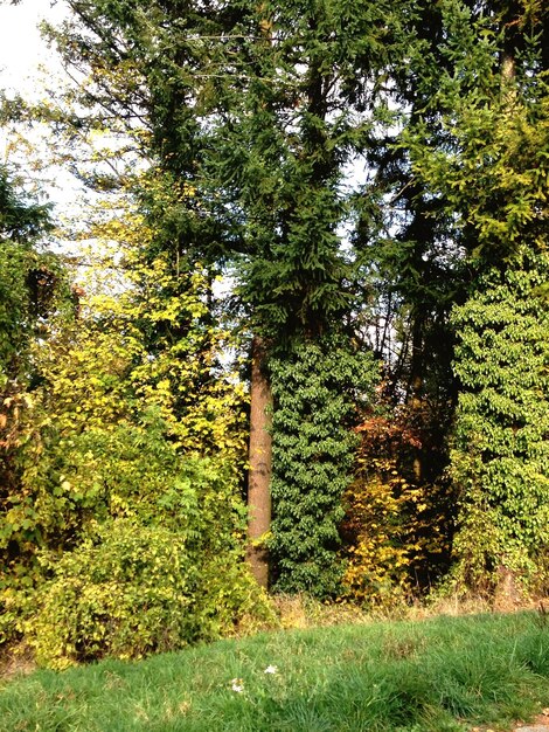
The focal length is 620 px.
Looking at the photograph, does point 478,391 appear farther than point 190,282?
No

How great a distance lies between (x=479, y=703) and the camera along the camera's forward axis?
11.6 ft

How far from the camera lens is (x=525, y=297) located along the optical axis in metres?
9.94

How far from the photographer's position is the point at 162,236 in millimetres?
12523

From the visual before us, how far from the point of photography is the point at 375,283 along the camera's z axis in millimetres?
11992

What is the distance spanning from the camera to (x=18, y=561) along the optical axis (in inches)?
267

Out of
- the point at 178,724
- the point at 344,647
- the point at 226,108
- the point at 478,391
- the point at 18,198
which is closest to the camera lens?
the point at 178,724

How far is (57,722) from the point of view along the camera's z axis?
363cm

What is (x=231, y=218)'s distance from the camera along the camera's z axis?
12.5m

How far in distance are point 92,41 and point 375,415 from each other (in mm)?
11968

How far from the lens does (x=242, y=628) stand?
7.63 m

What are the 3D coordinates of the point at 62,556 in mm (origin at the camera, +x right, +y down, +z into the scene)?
(-2340, 2095, 6883)

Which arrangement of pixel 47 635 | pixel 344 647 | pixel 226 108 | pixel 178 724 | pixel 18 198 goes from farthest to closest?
pixel 18 198 → pixel 226 108 → pixel 47 635 → pixel 344 647 → pixel 178 724

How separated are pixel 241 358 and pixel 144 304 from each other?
2198 mm

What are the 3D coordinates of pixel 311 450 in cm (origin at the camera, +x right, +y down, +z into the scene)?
(67, 154, 1136)

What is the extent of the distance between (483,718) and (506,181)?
755 centimetres

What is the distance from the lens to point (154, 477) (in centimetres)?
805

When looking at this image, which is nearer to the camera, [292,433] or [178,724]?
[178,724]

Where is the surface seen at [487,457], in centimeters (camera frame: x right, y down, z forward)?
(347, 149, 1016)

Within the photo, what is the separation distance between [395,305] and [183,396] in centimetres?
678

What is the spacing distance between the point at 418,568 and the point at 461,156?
366 inches

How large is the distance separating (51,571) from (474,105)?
8.44 m

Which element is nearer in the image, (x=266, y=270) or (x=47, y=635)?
(x=47, y=635)
